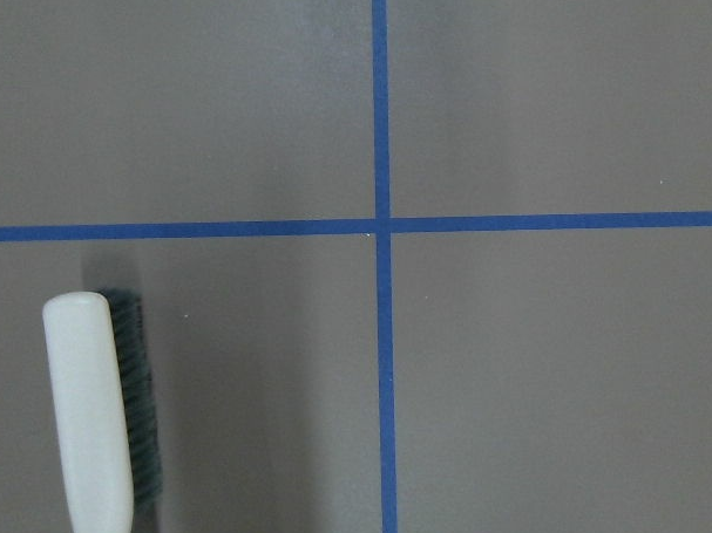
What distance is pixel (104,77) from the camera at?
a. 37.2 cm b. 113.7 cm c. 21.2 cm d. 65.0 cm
a
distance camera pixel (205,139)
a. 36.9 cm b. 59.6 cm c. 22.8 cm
a
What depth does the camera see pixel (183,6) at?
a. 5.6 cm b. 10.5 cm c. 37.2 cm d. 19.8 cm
c
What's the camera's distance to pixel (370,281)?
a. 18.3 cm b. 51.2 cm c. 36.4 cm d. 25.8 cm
c
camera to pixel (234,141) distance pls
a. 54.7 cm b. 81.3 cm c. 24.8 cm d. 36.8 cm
d
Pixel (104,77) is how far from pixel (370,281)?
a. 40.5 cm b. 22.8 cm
b
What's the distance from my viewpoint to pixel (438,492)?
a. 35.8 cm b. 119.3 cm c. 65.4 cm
a
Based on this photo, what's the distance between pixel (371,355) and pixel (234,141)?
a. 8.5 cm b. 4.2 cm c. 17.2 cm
c
